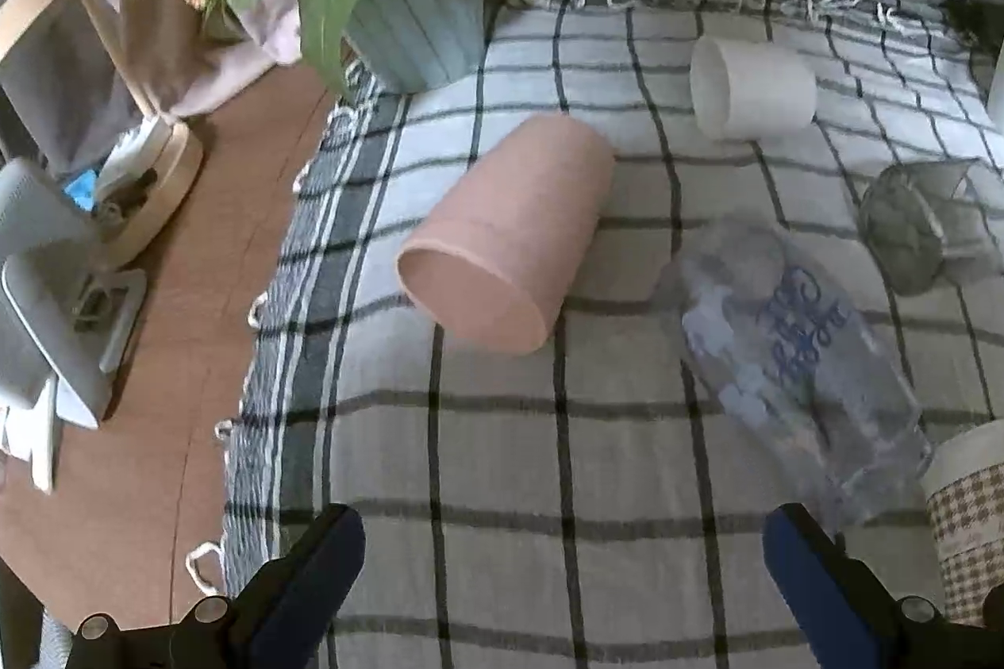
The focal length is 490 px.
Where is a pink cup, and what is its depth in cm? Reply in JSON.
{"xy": [491, 265], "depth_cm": 16.9}
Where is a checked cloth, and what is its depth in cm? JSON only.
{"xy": [567, 648], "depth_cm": 17.8}
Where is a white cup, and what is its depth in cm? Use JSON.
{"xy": [752, 90], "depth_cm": 22.2}
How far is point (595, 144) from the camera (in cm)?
21.7
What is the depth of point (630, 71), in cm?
30.7
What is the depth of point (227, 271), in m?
0.29
